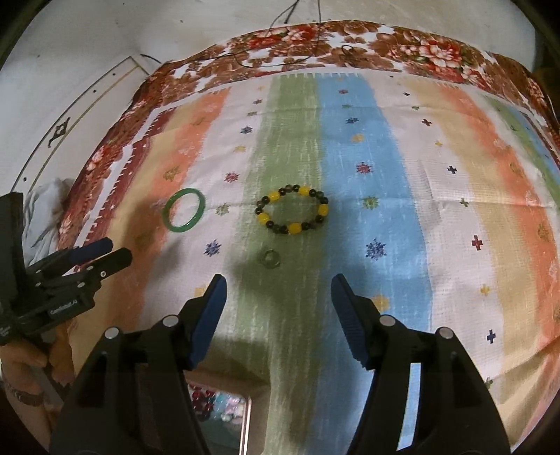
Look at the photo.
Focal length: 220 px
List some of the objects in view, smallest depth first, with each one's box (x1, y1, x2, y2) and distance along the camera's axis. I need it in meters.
1. striped tablecloth: [61, 21, 560, 455], 0.237 m
2. green bangle: [162, 188, 205, 232], 0.288 m

